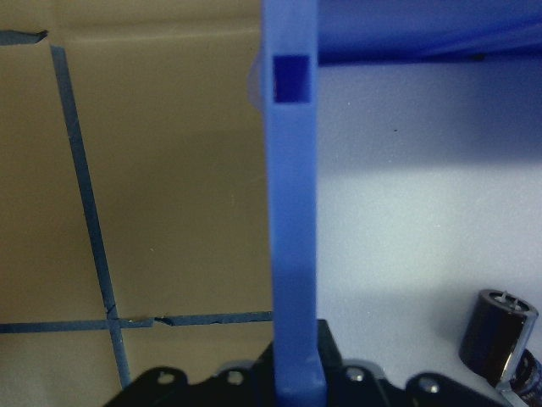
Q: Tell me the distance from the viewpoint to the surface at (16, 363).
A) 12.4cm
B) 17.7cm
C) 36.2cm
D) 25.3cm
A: C
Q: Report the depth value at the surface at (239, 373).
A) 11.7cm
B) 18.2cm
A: A
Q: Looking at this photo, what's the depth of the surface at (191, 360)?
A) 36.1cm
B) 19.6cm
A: A
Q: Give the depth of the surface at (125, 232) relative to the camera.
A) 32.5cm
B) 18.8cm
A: A
